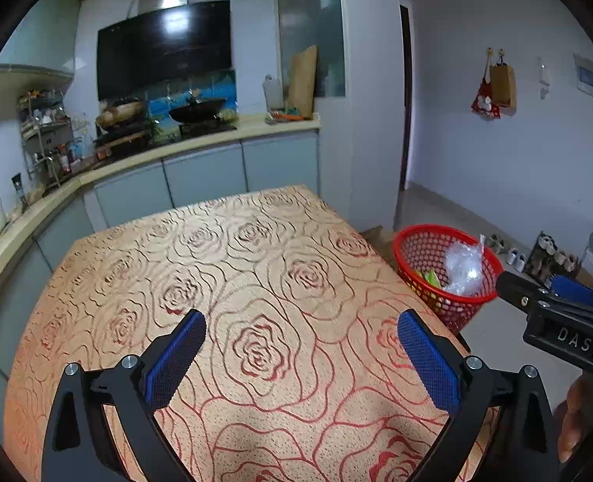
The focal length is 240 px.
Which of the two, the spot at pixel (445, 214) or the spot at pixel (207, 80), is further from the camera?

the spot at pixel (445, 214)

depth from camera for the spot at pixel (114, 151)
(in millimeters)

906mm

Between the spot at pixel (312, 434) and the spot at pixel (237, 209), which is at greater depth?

the spot at pixel (237, 209)

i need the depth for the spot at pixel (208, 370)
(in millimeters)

195mm

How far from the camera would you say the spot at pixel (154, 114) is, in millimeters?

1144mm

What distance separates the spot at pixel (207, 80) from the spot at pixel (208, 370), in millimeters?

1571mm

